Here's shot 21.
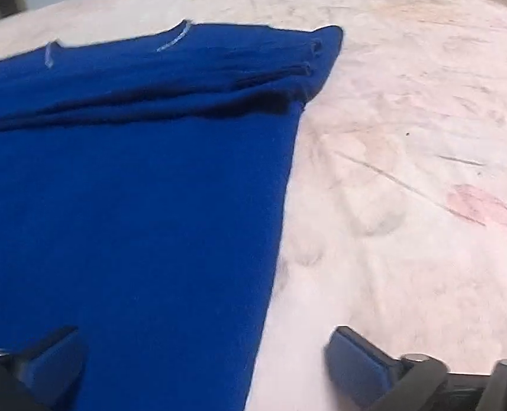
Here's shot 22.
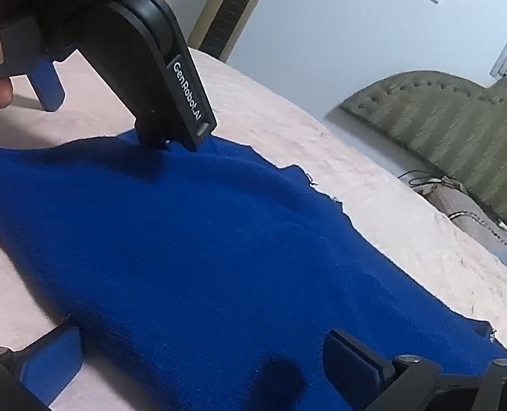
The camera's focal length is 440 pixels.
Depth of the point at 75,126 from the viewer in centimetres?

29.1

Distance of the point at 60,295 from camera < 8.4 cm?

no

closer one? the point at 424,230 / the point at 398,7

point at 424,230

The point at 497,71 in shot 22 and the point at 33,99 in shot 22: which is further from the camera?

point at 497,71 in shot 22

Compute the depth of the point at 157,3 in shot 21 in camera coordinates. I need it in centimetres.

61.0

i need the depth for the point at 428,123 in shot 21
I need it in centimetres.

26.0

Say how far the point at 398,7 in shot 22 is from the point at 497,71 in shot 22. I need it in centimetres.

40.3

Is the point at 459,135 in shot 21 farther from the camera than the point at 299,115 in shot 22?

no

